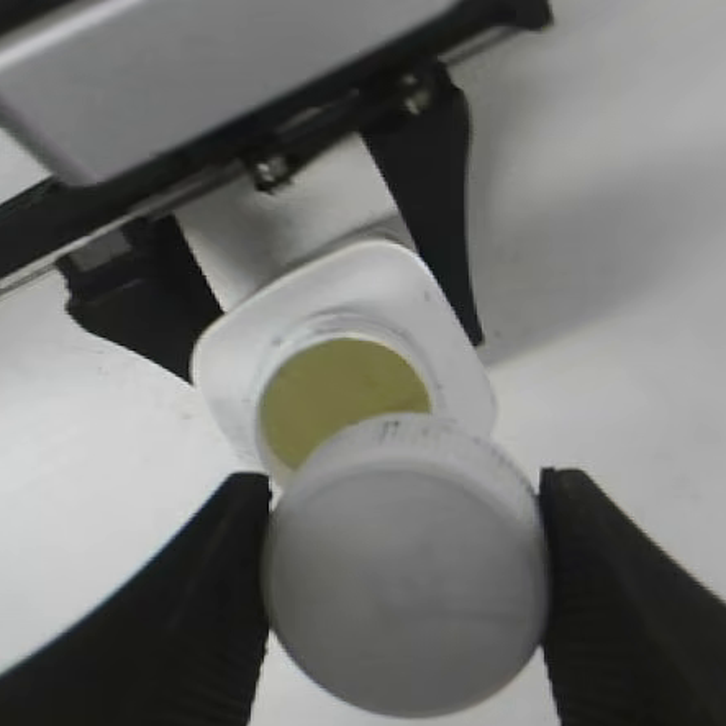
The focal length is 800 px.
Input: From where this photo was taken, how far away is the cap? I need it in mm.
Output: 102
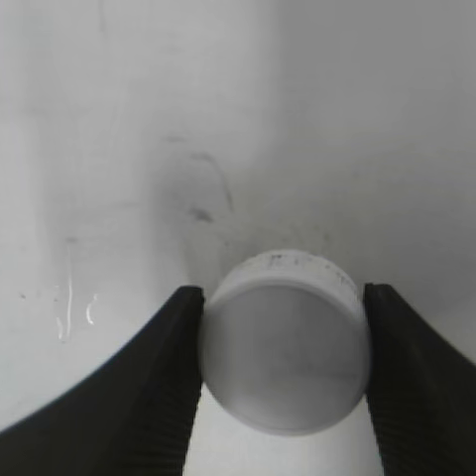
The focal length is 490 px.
Input: From where this photo was taken, how far away is the cap? I need it in mm.
Output: 106
